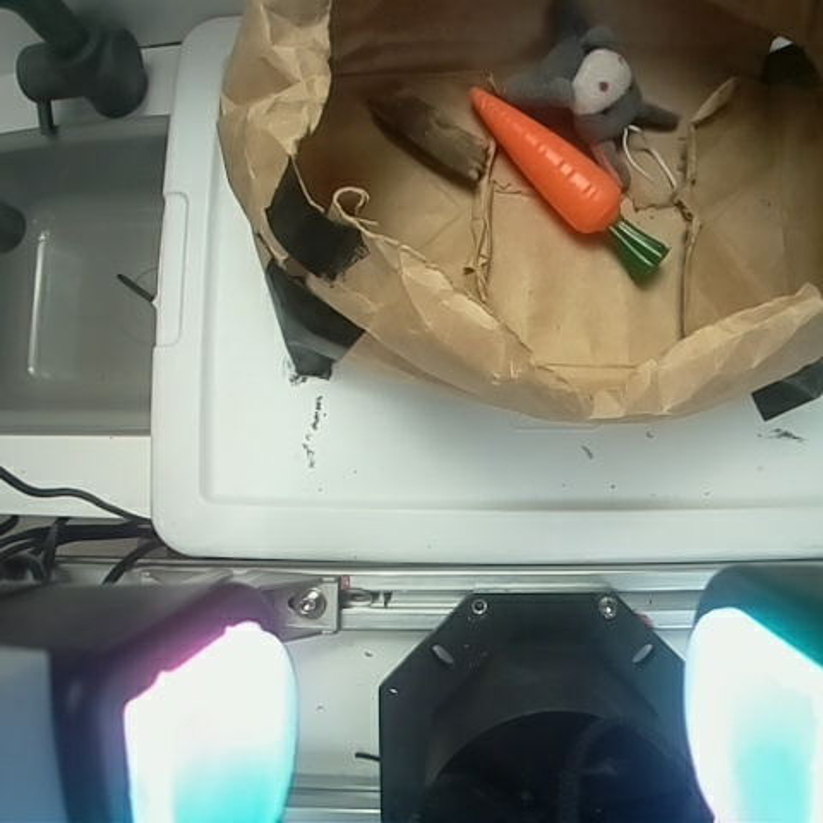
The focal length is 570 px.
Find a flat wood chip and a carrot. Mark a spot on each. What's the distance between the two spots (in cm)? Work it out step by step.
Flat wood chip: pixel (427, 134), depth ≈ 27.1 cm
Carrot: pixel (549, 165), depth ≈ 26.9 cm
Gap across the image ≈ 6.1 cm
Depth gap = 27.1 − 26.9 = 0.2 cm
Straight-line distance = √(gap across the image² + depth gap²) = √(6.1² + 0.2²) = 6.1 cm
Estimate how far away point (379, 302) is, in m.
0.17
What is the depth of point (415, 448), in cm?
28.2
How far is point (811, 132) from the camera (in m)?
0.27
